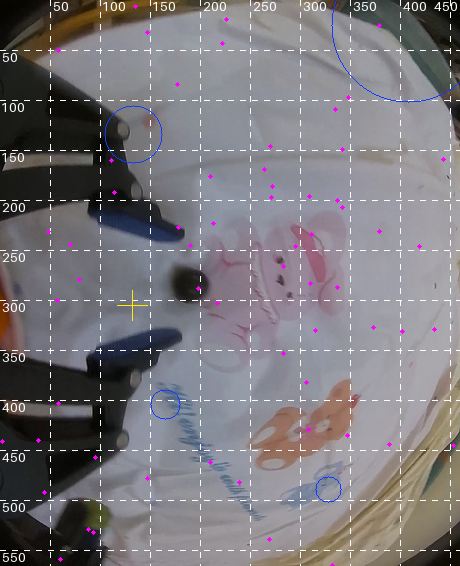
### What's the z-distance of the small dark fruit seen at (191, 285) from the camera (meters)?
~0.14 m

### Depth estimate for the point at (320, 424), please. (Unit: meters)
~0.19 m

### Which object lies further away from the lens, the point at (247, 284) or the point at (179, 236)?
the point at (247, 284)

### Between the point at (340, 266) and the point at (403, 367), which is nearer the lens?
the point at (340, 266)

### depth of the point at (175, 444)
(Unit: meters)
~0.15 m

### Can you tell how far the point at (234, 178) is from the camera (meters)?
~0.14 m

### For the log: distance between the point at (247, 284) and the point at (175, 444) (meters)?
~0.15 m

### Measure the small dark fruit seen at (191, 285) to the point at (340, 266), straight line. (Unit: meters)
~0.13 m

